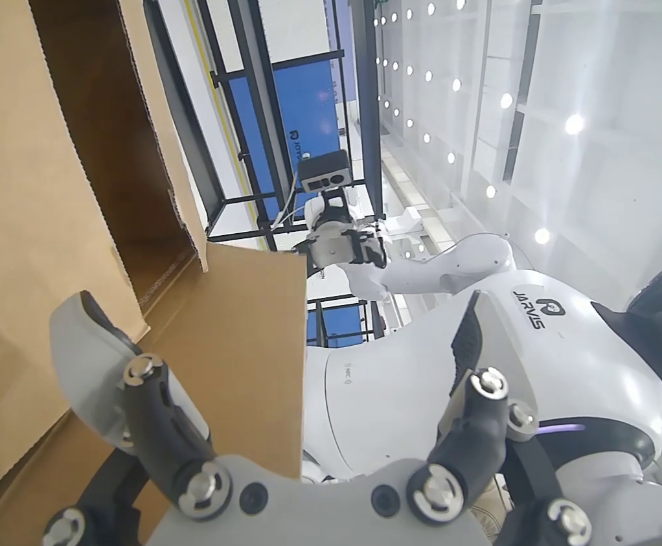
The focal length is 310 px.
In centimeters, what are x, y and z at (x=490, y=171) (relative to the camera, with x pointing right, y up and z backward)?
(234.1, 149.0, -458.8)

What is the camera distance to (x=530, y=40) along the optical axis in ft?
11.673

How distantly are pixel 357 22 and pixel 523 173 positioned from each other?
4.119m

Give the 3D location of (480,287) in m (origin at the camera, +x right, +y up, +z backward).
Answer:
(0.240, -0.023, -0.502)

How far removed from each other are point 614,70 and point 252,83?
3757 mm

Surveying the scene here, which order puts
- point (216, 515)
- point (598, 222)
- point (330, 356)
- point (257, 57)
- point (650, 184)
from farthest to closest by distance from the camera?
point (598, 222), point (650, 184), point (257, 57), point (330, 356), point (216, 515)

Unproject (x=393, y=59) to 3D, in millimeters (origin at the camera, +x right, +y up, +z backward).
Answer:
(1210, 4116, -5983)

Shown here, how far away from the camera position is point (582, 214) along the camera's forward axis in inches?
137.71

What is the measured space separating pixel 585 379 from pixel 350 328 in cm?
290.2

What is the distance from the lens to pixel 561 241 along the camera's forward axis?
3.812 meters

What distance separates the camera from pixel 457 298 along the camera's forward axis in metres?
0.522

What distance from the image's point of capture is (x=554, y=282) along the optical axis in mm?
463

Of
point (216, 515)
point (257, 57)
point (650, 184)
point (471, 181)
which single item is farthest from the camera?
point (471, 181)

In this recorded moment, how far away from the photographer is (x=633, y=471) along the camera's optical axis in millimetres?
316

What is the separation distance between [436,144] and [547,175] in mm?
2200

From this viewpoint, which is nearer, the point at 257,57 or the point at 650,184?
the point at 257,57

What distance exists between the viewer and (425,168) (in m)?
5.845

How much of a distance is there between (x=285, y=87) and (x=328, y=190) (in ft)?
9.310

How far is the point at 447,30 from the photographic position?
4.665 meters

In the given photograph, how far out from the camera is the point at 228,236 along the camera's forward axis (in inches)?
45.91

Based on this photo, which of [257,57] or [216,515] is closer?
[216,515]

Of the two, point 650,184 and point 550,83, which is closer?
point 650,184

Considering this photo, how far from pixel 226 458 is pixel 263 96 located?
111.4cm
